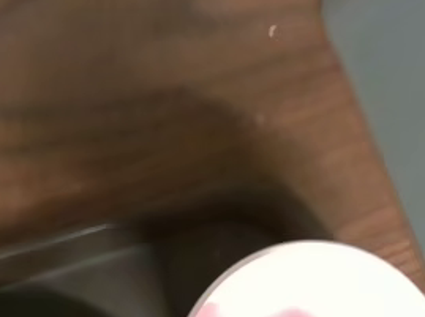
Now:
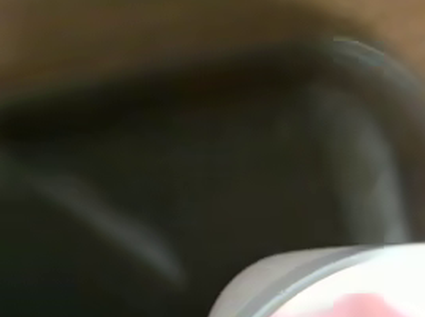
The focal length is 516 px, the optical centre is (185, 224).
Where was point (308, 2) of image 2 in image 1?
[225, 165]
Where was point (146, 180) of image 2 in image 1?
[115, 302]
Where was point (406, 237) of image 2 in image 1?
out of view
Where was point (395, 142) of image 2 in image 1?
hidden
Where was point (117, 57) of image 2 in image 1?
[90, 215]
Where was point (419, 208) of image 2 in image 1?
hidden
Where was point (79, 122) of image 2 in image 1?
[64, 263]
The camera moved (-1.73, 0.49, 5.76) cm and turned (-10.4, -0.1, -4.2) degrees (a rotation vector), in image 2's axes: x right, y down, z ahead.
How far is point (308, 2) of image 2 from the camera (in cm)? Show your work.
Match in image 1: (225, 165)
Lens distortion: small
Corrected for the turn = (225, 165) rotated by (10.4, 0.1, 4.2) degrees = (235, 70)
Parallax in x = 235 − 308 = -73 px
Pixels from centre = 235 − 185 = 50 px
Depth = (focal length × move right − pixels from centre × move ahead) ÷ parallax = (516 × (-1.73) − 50 × 5.76) ÷ (-73) = (-892.68 − 288) ÷ (-73) = -1180.68 ÷ (-73) = 16.2 cm
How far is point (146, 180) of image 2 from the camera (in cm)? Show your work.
Match in image 1: (115, 302)
Lens distortion: small
Corrected for the turn = (115, 302) rotated by (10.4, 0.1, 4.2) degrees = (115, 203)
Parallax in x = 115 − 146 = -31 px
Pixels from centre = 115 − 185 = -70 px
Depth = (focal length × move right − pixels from centre × move ahead) ÷ parallax = (516 × (-1.73) − (-70) × 5.76) ÷ (-31) = (-892.68 − (-403.2)) ÷ (-31) = -489.48 ÷ (-31) = 15.8 cm
